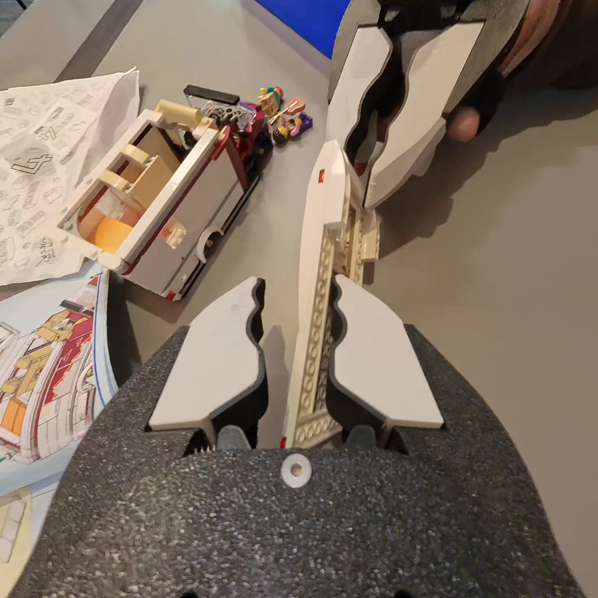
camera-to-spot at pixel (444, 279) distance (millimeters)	193
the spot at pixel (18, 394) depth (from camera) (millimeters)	147
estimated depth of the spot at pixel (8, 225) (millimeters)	232
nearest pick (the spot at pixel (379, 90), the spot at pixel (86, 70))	spot at pixel (379, 90)
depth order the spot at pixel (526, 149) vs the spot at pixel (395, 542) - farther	spot at pixel (526, 149)
